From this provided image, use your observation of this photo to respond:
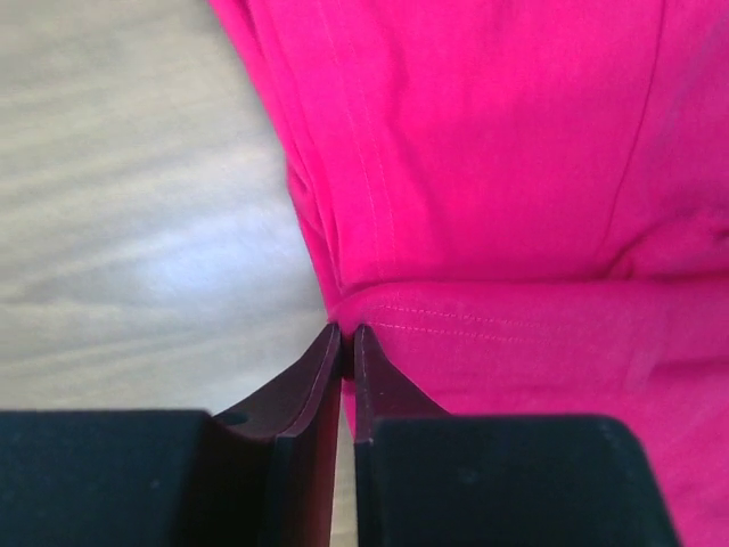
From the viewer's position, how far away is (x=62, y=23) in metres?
0.181

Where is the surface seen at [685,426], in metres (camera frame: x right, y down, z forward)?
(0.140, 0.065, 0.194)

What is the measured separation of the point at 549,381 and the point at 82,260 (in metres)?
0.207

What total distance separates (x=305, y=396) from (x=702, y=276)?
18.1 centimetres

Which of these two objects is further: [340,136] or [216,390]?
[216,390]

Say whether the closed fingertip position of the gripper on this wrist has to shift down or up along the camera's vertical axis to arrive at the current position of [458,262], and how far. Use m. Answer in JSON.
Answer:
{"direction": "up", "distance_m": 0.025}

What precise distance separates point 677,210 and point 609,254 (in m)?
0.032

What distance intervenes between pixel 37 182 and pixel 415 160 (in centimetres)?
16.2

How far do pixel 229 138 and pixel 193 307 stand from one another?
0.075 m

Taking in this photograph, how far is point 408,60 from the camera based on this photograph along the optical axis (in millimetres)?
167

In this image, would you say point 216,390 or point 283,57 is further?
point 216,390

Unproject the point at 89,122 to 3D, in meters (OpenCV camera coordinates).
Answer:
(-0.118, -0.066, 0.187)

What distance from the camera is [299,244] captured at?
195 millimetres

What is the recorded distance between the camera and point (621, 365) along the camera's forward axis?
0.182 metres

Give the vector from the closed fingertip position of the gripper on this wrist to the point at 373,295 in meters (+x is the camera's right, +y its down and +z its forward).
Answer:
(0.008, -0.013, 0.017)

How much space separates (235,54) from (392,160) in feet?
0.267

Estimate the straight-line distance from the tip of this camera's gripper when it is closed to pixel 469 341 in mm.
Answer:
52

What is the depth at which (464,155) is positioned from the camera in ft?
0.572

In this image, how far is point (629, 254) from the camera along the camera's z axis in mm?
183

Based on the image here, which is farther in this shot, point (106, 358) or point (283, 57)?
point (106, 358)

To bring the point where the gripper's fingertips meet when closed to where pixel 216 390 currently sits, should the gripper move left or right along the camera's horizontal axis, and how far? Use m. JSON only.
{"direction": "left", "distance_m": 0.063}

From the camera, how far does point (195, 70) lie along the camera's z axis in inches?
7.24

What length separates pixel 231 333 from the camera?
0.201 m

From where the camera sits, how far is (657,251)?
0.179m

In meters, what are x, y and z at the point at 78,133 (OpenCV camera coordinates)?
(-0.123, -0.062, 0.187)
